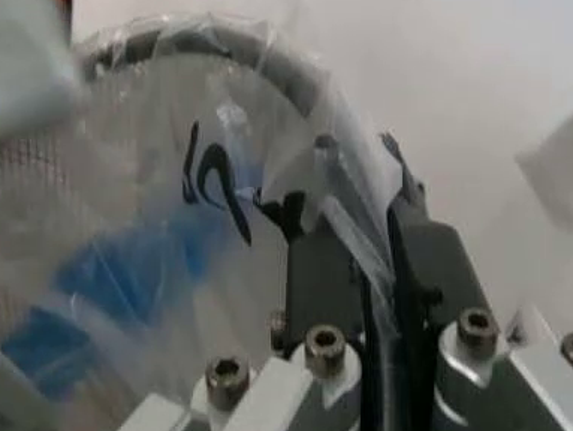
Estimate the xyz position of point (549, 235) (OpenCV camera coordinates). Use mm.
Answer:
(191, 11, 339)

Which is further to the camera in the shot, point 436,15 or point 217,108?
point 436,15

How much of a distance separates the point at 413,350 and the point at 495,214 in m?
0.297

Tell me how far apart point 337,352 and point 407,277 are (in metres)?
0.026

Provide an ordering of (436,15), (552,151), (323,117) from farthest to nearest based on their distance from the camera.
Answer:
(436,15) > (552,151) > (323,117)

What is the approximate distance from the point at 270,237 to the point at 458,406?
7.1 cm

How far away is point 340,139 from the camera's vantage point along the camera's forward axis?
0.126 m

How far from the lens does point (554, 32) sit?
32.8cm

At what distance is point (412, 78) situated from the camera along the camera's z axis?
1.324 ft

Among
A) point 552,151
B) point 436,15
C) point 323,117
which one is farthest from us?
point 436,15

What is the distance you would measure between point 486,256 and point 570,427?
0.329m

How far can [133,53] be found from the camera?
154mm

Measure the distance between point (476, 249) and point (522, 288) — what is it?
0.134ft

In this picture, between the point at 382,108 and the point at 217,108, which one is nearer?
the point at 217,108

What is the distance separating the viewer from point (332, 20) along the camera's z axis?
450mm

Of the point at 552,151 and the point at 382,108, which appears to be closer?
the point at 552,151

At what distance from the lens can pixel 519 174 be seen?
353 millimetres

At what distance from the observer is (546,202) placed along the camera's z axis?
326 millimetres

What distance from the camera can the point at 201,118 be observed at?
0.493 ft

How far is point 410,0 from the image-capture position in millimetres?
397

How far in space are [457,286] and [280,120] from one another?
61 millimetres

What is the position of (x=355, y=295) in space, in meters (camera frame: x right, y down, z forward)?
(0.015, 0.013, 0.107)

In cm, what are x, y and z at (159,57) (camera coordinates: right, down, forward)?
(-3.9, -3.7, 15.1)
